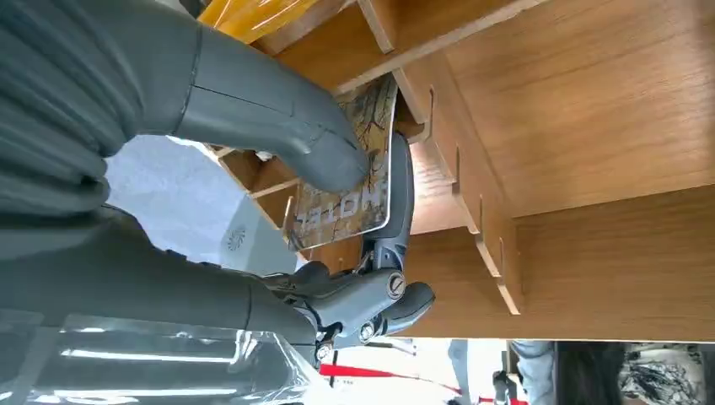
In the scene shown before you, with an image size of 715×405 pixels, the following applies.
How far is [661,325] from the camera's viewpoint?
0.158 m

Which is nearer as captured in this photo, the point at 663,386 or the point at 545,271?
the point at 545,271

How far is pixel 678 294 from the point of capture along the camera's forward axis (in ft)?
0.523

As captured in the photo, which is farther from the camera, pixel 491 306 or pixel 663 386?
pixel 663 386

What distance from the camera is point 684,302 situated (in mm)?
157

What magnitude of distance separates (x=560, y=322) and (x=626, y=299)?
3.1 centimetres

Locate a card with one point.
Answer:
[377, 169]

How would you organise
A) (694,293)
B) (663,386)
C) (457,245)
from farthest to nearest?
(663,386), (457,245), (694,293)

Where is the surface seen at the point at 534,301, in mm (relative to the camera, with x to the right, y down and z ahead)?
(92, 50, 189)

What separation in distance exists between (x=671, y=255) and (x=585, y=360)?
54.3 centimetres

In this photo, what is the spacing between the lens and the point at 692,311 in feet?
0.507

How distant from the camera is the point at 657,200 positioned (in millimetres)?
181

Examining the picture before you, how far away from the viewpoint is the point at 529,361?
0.682 metres

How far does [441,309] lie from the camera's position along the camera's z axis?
21.4 cm

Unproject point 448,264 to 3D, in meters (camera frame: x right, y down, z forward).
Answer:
(0.056, 0.037, 0.226)

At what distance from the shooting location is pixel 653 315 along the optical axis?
161mm

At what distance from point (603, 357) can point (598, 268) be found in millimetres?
542
